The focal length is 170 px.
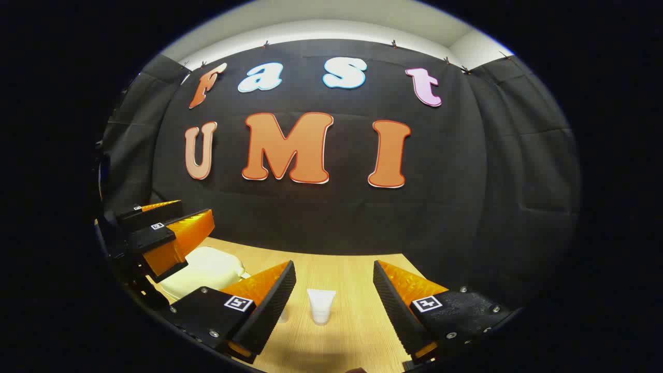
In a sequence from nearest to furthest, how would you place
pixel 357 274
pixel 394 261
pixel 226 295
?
pixel 226 295, pixel 357 274, pixel 394 261

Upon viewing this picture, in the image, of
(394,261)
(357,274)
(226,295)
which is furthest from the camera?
(394,261)

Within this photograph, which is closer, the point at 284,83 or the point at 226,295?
the point at 226,295

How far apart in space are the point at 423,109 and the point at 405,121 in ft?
0.455

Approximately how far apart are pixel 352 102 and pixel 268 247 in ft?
2.808

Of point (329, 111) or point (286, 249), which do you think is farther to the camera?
point (286, 249)

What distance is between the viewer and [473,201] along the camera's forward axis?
648mm

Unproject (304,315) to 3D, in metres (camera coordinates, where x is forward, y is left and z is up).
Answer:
(0.337, 0.080, -0.398)

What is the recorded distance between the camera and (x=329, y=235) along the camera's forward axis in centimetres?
70.6

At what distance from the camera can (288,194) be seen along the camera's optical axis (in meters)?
0.672

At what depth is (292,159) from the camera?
25.49 inches

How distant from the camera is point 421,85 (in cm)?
57.5

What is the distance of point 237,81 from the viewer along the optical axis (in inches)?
23.33

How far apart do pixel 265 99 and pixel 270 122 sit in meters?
0.149

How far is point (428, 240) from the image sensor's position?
2.283 ft

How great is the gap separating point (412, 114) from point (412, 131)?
9.4 cm

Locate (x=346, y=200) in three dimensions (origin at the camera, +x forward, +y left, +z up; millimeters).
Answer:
(675, -57, -42)

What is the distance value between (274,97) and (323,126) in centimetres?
29.9

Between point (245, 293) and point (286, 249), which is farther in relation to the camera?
point (286, 249)

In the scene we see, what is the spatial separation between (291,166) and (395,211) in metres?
0.493

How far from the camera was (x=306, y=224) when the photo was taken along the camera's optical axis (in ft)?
2.288

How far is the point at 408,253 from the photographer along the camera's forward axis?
2.348 ft

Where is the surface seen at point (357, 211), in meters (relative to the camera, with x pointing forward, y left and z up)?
(0.683, -0.104, -0.095)
